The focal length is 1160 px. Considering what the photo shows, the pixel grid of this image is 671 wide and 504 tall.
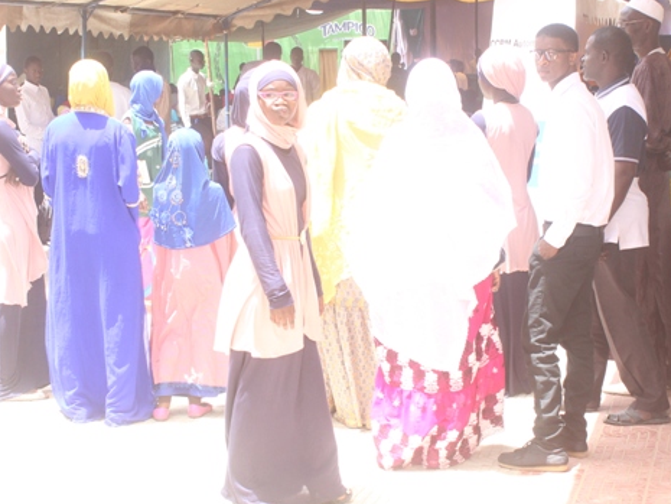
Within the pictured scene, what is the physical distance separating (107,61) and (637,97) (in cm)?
686

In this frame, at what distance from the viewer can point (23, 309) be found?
6.69 metres

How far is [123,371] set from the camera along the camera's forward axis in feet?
20.1

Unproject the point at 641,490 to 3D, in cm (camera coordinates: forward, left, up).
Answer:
(496, -130, -102)

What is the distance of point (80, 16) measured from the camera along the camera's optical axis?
32.5ft

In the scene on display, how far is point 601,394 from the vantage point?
6.42 metres

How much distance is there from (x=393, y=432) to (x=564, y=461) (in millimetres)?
778

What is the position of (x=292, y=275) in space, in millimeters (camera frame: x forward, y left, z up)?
(4615, 173, -92)

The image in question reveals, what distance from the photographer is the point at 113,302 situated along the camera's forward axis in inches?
242

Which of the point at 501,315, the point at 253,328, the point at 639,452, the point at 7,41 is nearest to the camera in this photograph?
the point at 253,328

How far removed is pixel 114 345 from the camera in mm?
6132

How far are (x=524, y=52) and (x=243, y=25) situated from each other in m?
5.94

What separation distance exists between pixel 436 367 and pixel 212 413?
1718mm

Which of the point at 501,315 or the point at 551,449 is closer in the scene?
the point at 551,449

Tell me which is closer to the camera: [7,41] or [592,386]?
[592,386]

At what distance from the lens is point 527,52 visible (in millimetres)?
6941

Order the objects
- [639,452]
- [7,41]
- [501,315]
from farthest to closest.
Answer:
[7,41] → [501,315] → [639,452]

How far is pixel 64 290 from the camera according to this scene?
20.2ft

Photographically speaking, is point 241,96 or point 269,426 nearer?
point 269,426

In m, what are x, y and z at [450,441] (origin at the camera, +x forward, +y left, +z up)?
(5.31, -0.53, -0.87)

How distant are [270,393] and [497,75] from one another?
2.41 meters

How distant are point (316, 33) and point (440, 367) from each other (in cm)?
1842

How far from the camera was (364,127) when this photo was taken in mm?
5766
